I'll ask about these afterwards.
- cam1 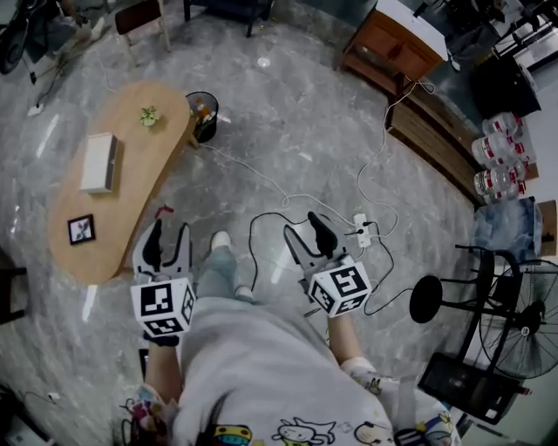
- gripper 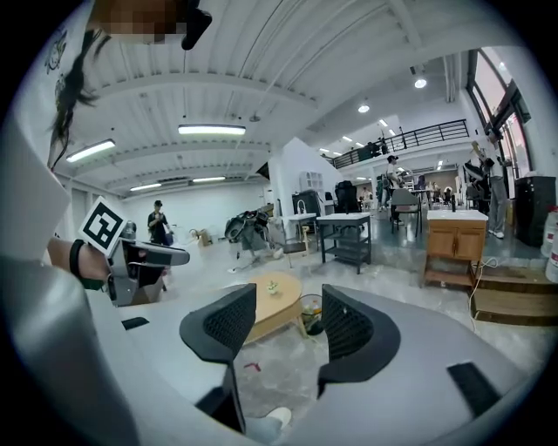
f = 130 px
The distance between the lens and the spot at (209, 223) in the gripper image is 17.1 feet.
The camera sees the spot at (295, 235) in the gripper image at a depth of 11.1 feet.
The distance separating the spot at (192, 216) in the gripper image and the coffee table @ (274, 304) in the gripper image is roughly 18.7 feet.
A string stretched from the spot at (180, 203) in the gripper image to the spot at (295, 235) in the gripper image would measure 16.0 feet.
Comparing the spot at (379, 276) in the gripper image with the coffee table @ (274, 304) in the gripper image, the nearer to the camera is the coffee table @ (274, 304) in the gripper image.
